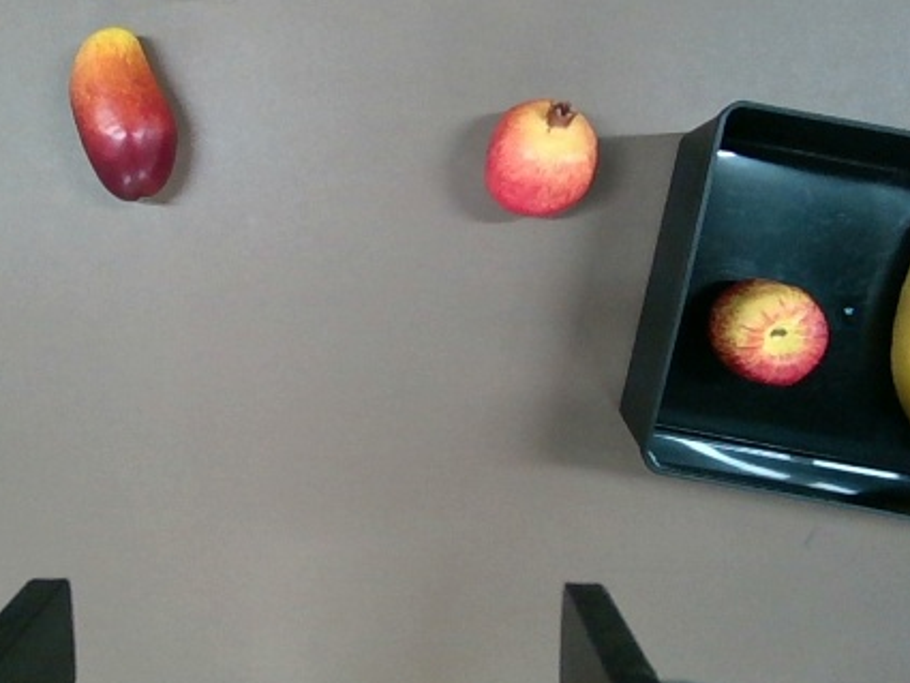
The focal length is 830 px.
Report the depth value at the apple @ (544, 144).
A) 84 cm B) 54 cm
B
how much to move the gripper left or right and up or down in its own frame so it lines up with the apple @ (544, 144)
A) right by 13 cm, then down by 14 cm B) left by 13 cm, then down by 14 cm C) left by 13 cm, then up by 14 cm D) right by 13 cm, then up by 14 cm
D
